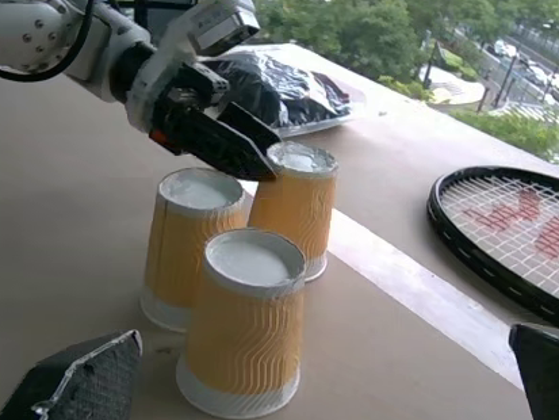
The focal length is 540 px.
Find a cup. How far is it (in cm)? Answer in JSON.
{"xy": [238, 366], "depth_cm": 26.6}
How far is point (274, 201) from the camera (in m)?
0.357
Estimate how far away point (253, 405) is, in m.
0.281
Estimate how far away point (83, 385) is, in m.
0.077
